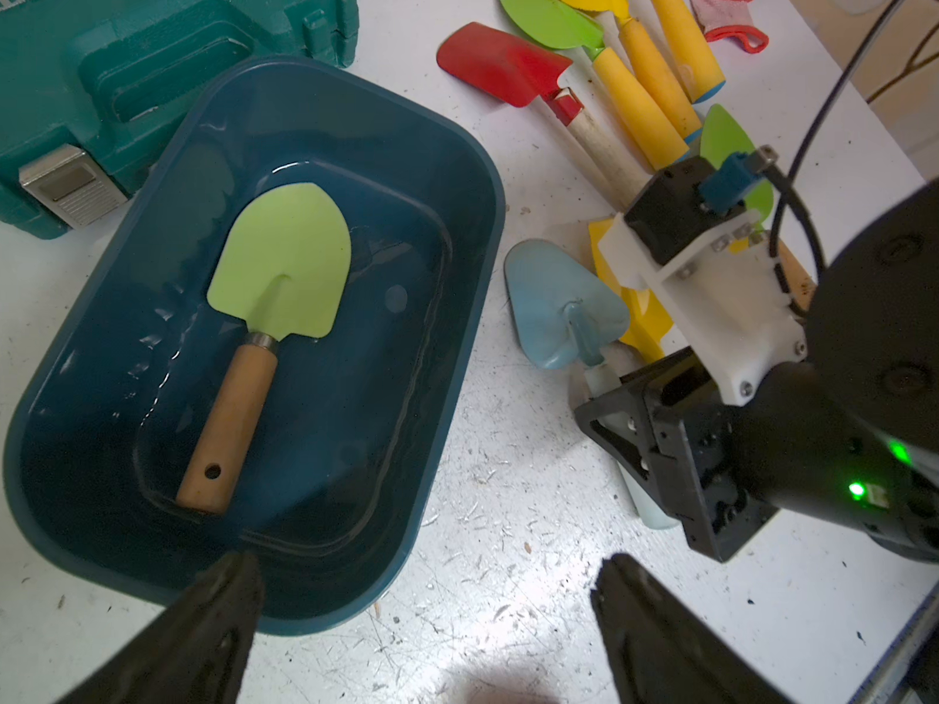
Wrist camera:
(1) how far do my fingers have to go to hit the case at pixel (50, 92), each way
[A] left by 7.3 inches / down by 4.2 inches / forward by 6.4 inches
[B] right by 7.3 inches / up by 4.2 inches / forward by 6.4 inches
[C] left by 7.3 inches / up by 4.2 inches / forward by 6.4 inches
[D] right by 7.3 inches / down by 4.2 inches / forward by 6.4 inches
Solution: [C]
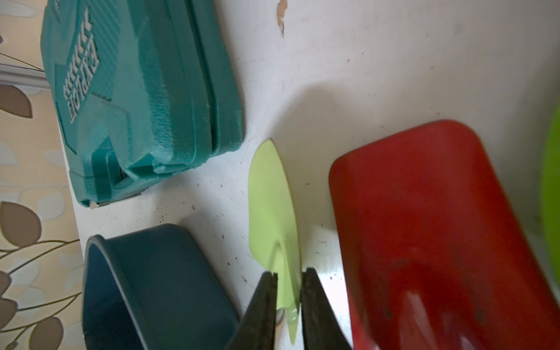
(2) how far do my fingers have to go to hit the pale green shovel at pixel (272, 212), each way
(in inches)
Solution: Left by 0.3 inches / up by 0.7 inches / forward by 1.1 inches
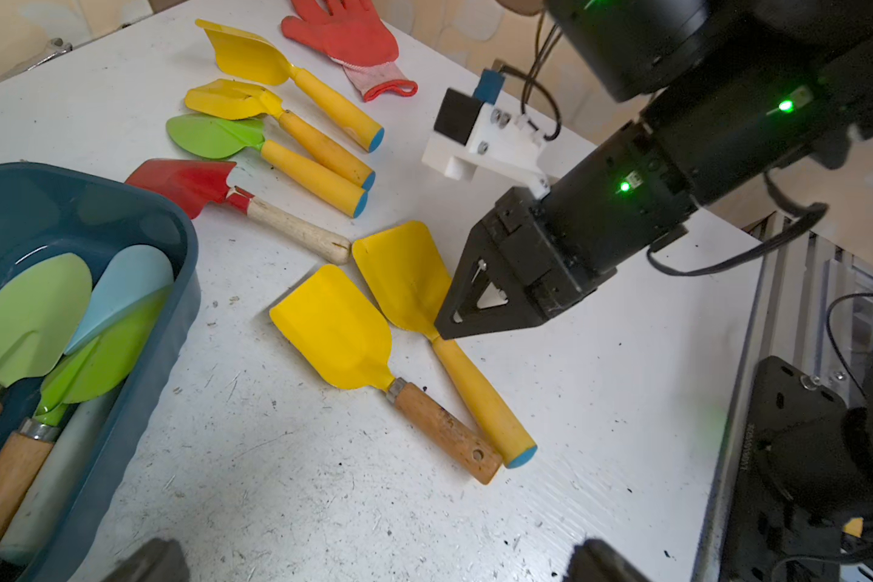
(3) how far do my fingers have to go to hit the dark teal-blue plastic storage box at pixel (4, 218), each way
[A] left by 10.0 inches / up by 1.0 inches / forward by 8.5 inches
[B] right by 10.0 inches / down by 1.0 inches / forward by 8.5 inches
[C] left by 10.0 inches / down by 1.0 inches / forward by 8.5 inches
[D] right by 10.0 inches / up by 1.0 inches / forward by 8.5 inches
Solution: [A]
